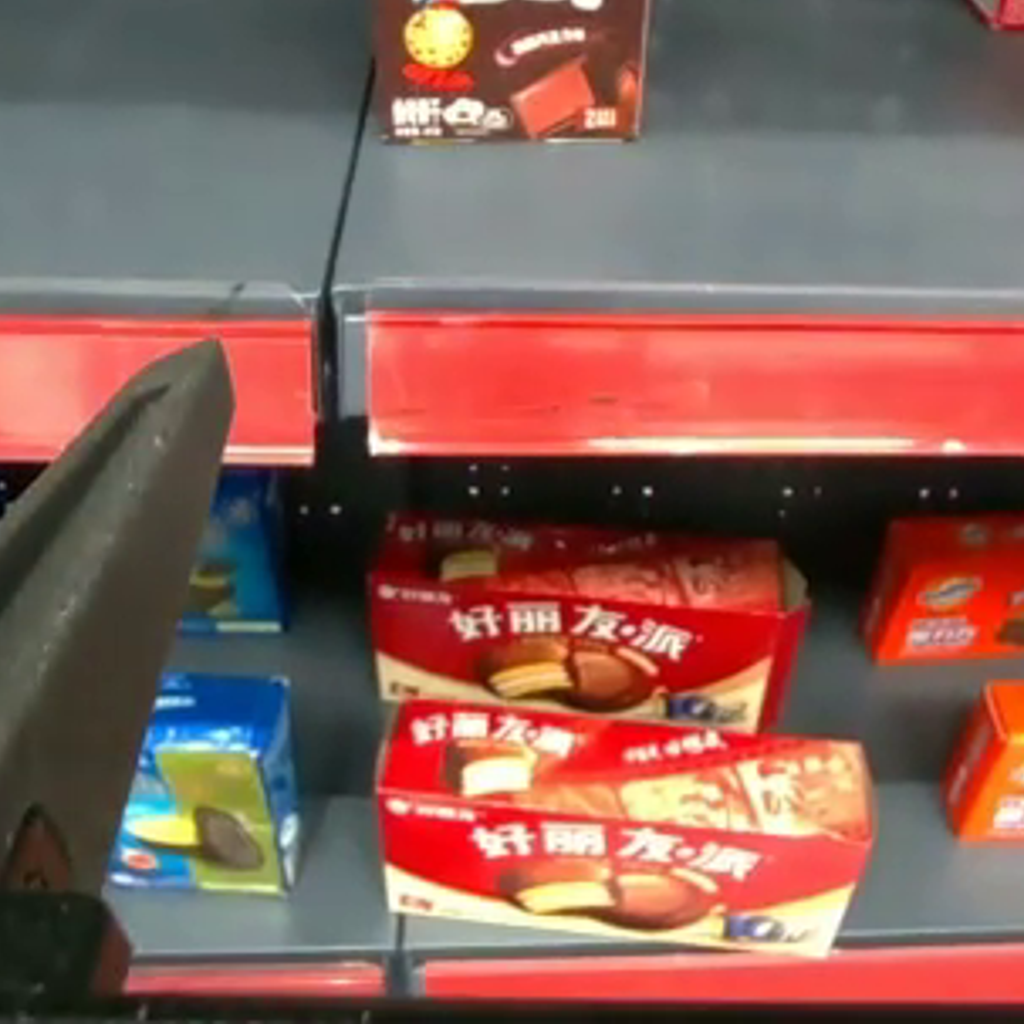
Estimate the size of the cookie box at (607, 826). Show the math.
True size ≈ 22.5 cm
Edges: (380, 803), (867, 854)
Apparent size = √((867 - 380)² + (854 - 803)²) = 490 px
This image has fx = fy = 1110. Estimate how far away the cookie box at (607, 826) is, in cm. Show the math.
Distance from the camera = focal length × true size / apparent size = 1110 × 22.5 / 490 = 51.0 cm
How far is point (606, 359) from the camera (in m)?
0.298
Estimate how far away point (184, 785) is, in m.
0.509
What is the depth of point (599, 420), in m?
0.301
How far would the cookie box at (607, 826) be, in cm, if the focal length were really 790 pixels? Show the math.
Distance from the camera = focal length × true size / apparent size = 790 × 22.5 / 490 = 36.3 cm
